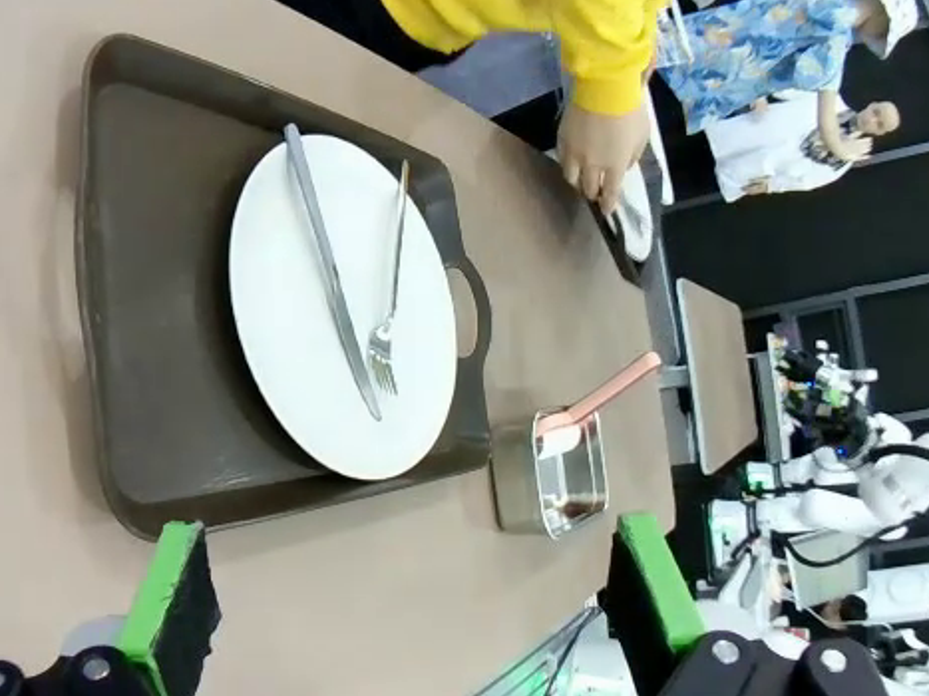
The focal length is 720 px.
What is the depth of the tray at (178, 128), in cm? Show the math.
Actual size ≈ 28.1 cm
Opposite edges: (259, 83), (308, 508)
Size in pixels = √((308 - 259)² + (508 - 83)²) = 428 px
Depth = focal length × actual size / size in pixels = 720 × 28.1 / 428 = 47.3 cm
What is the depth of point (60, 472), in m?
0.34
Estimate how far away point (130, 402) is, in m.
0.38
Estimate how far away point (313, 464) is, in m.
0.48
